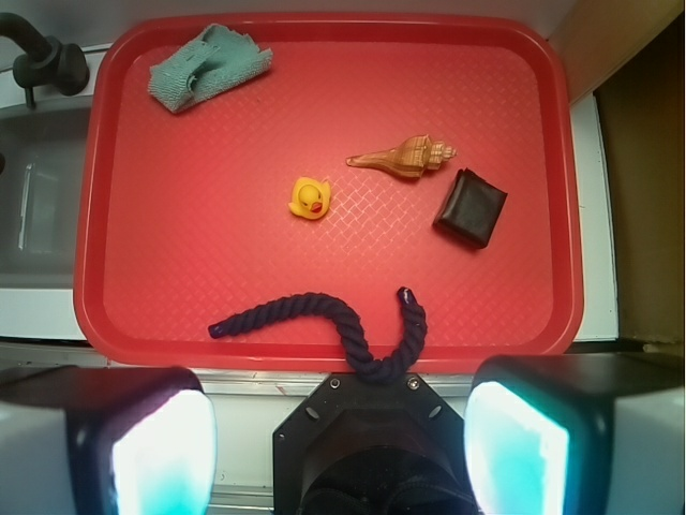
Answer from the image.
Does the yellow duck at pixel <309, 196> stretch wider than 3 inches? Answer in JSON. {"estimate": false}
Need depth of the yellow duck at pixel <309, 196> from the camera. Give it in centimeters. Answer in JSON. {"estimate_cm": 27.4}
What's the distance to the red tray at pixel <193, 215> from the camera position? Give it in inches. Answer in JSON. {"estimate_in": 11.7}
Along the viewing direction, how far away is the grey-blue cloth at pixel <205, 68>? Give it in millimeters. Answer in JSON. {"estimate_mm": 297}
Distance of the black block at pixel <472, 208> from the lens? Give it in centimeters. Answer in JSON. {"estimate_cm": 27.0}
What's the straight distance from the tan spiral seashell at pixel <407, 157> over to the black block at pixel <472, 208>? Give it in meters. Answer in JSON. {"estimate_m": 0.064}
